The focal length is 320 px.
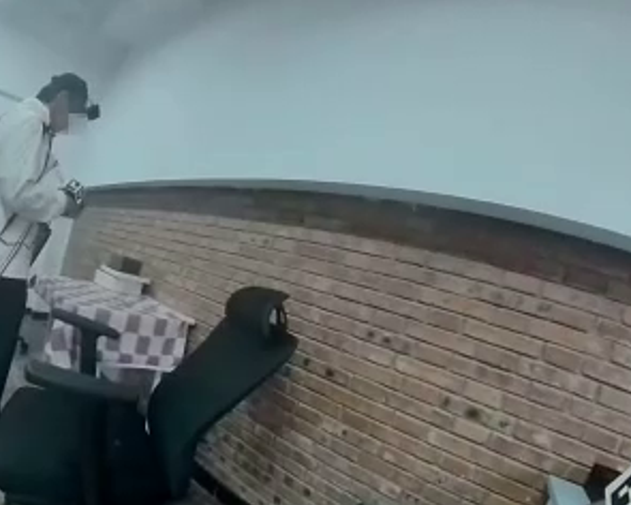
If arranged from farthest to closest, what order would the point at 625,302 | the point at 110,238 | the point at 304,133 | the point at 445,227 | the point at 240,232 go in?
1. the point at 110,238
2. the point at 240,232
3. the point at 304,133
4. the point at 445,227
5. the point at 625,302

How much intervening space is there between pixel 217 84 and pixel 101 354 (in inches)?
59.70

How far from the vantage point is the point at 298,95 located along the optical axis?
1.405 m

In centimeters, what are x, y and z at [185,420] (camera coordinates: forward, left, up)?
(83.5, 39.7, -46.7)

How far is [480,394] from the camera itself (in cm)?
79.9

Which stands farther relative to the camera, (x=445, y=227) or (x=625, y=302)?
(x=445, y=227)

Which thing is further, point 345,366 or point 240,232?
point 240,232

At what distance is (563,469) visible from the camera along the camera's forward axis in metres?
0.595

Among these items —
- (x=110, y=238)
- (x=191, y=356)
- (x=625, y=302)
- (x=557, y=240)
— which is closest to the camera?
(x=625, y=302)

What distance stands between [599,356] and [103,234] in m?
3.207

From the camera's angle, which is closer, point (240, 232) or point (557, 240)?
point (557, 240)

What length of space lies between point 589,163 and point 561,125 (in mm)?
145

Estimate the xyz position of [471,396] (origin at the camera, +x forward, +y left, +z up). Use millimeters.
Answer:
(810, -458, -405)

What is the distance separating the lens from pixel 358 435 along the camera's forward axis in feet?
3.134

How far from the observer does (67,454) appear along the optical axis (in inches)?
22.91

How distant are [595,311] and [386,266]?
0.668 m

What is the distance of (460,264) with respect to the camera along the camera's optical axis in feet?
3.159

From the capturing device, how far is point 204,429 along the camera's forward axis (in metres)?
0.786

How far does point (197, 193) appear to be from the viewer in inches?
73.18

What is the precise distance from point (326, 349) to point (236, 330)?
12.98 inches

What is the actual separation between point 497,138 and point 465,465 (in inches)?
38.57

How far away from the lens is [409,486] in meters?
0.804

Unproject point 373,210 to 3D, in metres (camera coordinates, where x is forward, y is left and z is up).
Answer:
(1.196, -0.206, 0.155)
